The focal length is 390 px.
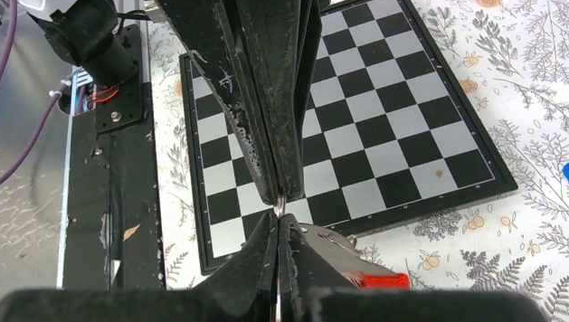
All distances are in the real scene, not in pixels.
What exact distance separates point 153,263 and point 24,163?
0.271 metres

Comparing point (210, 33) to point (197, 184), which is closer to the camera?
point (210, 33)

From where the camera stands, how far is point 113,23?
501mm

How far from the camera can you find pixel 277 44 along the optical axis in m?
0.117

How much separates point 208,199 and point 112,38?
0.272m

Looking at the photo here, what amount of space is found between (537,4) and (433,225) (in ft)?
1.063

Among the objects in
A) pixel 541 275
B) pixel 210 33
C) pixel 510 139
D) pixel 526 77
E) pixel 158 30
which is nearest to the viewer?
pixel 210 33

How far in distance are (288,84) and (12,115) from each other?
63.7cm

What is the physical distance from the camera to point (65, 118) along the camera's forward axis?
1.860 ft

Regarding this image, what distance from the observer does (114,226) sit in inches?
18.11

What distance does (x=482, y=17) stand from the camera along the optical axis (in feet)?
1.627

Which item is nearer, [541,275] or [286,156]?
[286,156]

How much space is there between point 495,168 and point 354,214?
0.468 feet

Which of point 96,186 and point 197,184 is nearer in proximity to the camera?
point 197,184

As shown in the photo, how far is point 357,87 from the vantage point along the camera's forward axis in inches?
18.04

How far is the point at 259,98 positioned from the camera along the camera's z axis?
12.6 centimetres

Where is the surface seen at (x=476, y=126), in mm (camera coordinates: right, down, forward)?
(196, -36, 402)

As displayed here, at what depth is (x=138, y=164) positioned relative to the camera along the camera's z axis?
499 mm

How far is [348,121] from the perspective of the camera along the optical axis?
0.438 m

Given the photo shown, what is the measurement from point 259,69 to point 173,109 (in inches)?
17.23

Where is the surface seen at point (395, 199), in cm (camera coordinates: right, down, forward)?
(10.9, 3.8, 38.4)

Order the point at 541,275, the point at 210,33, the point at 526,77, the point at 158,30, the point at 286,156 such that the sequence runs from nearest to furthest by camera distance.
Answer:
1. the point at 210,33
2. the point at 286,156
3. the point at 541,275
4. the point at 526,77
5. the point at 158,30

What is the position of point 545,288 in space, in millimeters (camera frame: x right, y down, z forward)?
(228, 111, 338)
